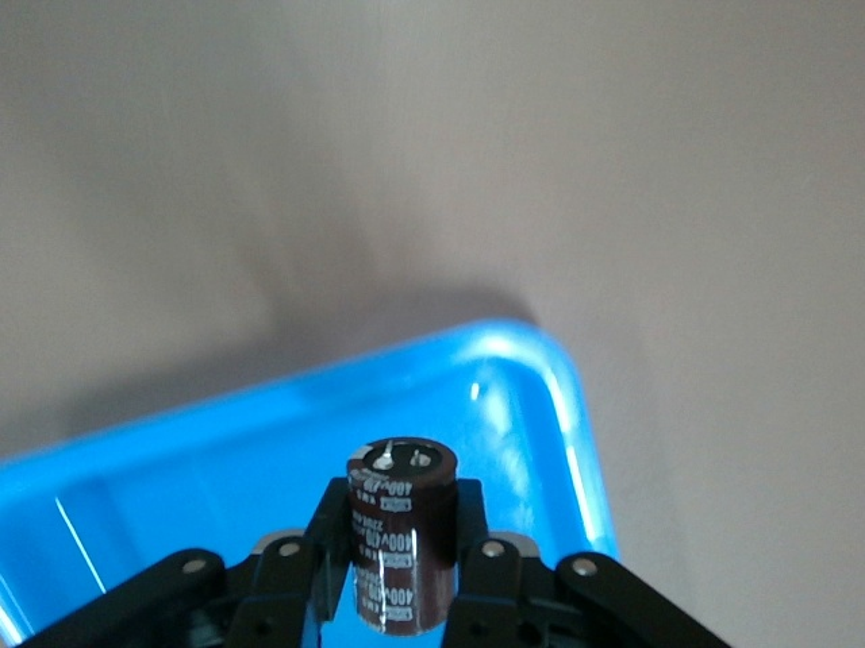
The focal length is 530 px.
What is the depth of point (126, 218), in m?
0.212
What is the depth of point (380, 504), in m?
0.126
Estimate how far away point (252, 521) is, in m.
0.240
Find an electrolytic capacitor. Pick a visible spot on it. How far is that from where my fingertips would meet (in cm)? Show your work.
Where the fingertips would meet: pixel (403, 527), depth ≈ 16.4 cm
Electrolytic capacitor: pixel (402, 533), depth ≈ 12.7 cm
Forward = object depth − fingertip depth = 12.7 − 16.4 = -3.7 cm
Right of the fingertips ≈ 0.2 cm
Down from the fingertips ≈ -1.3 cm
Distance = √(forward² + right² + down²) = √((-3.7)² + 0.2² + (-1.3)²) = 3.9 cm
